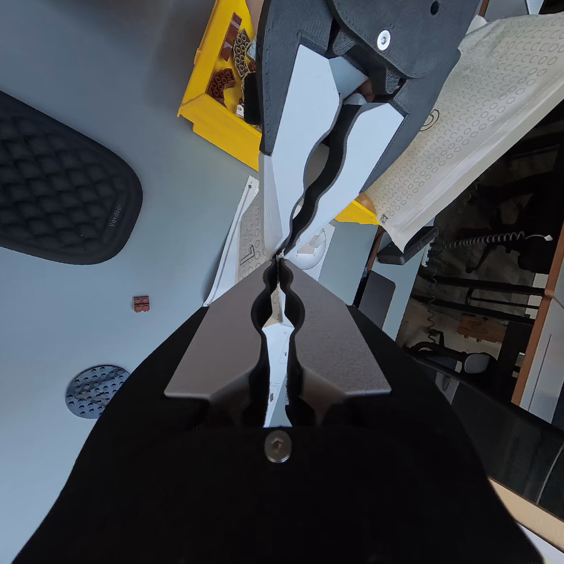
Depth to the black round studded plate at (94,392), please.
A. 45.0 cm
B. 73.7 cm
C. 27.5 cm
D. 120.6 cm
C. 27.5 cm
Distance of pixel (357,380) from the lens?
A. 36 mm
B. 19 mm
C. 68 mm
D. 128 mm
C. 68 mm
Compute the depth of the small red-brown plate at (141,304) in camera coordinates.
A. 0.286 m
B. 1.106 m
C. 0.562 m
A. 0.286 m
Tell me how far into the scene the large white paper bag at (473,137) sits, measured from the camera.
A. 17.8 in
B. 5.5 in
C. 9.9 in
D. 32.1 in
C. 9.9 in
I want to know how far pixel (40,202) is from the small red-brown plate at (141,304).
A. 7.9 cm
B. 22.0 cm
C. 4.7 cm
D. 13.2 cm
D. 13.2 cm
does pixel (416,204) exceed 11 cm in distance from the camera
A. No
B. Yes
B. Yes
